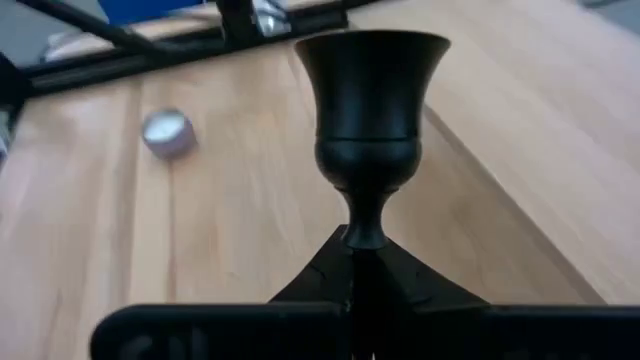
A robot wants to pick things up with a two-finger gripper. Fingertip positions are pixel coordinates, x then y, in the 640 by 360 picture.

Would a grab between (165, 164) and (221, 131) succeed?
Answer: No

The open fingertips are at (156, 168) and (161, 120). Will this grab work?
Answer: Yes

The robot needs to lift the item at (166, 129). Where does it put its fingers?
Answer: [[143, 155], [201, 125]]

